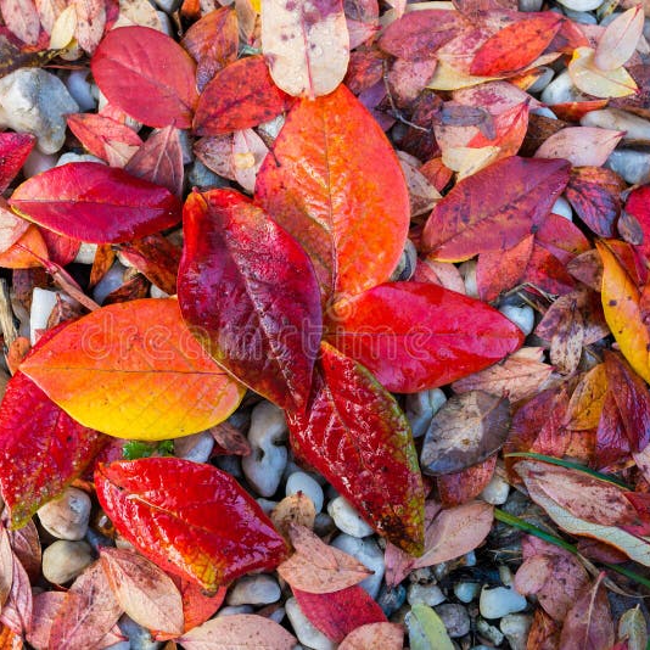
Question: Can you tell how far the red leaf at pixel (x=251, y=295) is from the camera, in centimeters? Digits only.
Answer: 31.2

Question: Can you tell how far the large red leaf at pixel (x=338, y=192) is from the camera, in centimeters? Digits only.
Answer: 32.4

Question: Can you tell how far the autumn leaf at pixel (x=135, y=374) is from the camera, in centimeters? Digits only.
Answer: 31.5

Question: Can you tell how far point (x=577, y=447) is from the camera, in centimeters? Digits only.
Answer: 35.4

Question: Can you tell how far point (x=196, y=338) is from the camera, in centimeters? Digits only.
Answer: 31.2

